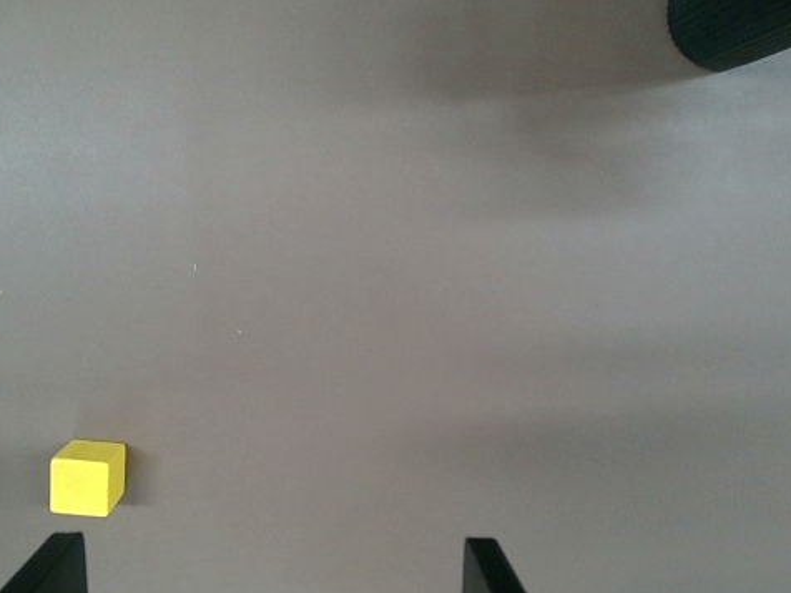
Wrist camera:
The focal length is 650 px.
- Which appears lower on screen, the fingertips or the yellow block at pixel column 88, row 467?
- the fingertips
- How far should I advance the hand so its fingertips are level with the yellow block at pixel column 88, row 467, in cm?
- roughly 36.2 centimetres
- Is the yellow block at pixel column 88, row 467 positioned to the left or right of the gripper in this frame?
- left
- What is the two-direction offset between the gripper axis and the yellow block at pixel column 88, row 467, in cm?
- 18.1 centimetres to the left, 10.6 centimetres down
